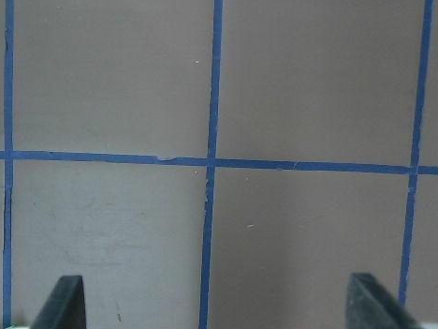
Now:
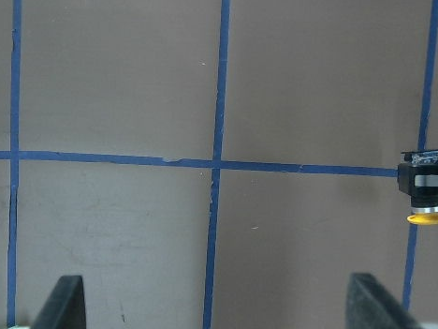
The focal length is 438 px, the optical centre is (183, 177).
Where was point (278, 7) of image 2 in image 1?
[271, 5]
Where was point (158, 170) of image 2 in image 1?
[153, 168]
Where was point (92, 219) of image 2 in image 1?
[87, 219]
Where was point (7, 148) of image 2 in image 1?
[2, 148]
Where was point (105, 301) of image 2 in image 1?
[101, 300]
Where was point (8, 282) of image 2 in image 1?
[4, 283]
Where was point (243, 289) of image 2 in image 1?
[239, 287]
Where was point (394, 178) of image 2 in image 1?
[388, 174]
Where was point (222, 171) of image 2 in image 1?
[216, 169]
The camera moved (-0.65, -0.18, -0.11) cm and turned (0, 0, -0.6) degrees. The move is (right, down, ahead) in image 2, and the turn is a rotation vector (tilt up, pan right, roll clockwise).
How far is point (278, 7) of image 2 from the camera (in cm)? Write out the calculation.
In image 1: (271, 5)
Lens distortion: small
Corrected for the turn = (271, 5) rotated by (0, 0, 0.6) degrees = (273, 6)
Parallax in x = 273 − 278 = -5 px, too small to triangulate
Depth by eye ≈ 49.9 cm
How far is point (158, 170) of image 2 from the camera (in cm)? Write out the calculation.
In image 1: (153, 168)
Lens distortion: small
Corrected for the turn = (153, 168) rotated by (0, 0, 0.6) degrees = (153, 168)
Parallax in x = 153 − 158 = -5 px, too small to triangulate
Depth by eye ≈ 51.5 cm
